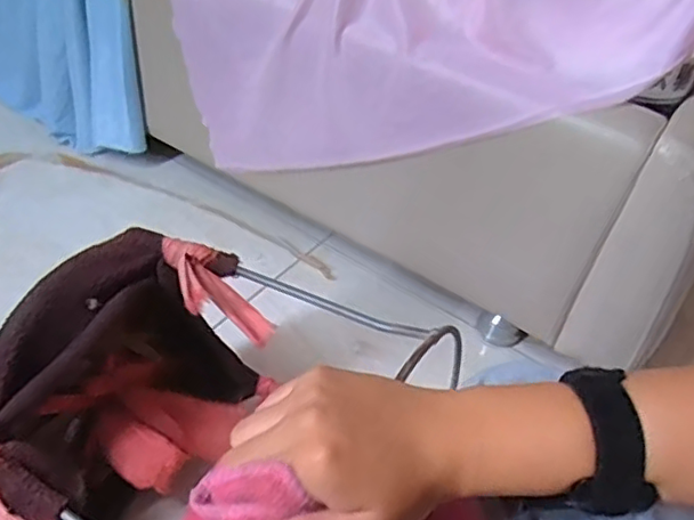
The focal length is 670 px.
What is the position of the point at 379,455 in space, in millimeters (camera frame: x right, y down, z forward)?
(14, 84, 291)

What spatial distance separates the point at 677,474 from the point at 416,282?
548mm

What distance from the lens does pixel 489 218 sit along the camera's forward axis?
693 millimetres

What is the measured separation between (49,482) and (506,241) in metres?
0.48

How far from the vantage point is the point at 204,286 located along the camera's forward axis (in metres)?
0.47

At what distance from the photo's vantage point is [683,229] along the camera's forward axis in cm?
59.3

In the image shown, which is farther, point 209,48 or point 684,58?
point 209,48

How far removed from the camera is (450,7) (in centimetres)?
65.9

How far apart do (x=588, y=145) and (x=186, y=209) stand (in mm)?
530

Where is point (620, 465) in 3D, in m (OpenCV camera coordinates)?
(0.122, 0.092, 0.313)

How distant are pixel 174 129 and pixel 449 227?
1.359 ft

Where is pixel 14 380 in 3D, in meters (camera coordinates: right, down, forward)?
(-0.220, 0.080, 0.435)

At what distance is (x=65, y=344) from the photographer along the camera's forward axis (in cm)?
46.0

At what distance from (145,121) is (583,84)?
0.58 m

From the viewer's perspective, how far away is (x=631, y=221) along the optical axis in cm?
61.4

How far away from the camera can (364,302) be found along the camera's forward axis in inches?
32.99

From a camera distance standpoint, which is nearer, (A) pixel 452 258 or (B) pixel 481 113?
(B) pixel 481 113

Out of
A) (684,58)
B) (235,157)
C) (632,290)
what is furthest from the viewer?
(235,157)

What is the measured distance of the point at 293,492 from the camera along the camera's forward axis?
0.28 m

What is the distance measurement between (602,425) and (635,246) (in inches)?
13.89

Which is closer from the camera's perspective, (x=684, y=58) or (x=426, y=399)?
(x=426, y=399)

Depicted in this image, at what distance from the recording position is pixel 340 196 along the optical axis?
777mm

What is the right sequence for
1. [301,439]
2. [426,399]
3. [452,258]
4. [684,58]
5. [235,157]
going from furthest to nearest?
[235,157], [452,258], [684,58], [426,399], [301,439]
